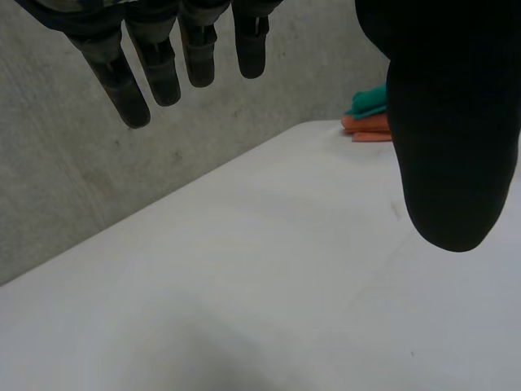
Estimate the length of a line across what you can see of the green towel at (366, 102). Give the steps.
Physical span ≈ 5.4 cm
Edges: (363, 91), (370, 115)
Apparent span = √((370 - 363)² + (115 - 91)²) = 25 px
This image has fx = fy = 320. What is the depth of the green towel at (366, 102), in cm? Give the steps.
Depth = focal length · physical span / apparent span = 320 · 5.4 / 25 = 69.1 cm
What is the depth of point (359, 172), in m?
0.541
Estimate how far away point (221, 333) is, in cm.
30.6
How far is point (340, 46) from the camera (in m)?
1.094
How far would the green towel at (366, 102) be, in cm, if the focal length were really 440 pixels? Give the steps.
Depth = focal length · physical span / apparent span = 440 · 5.4 / 25 = 95.0 cm
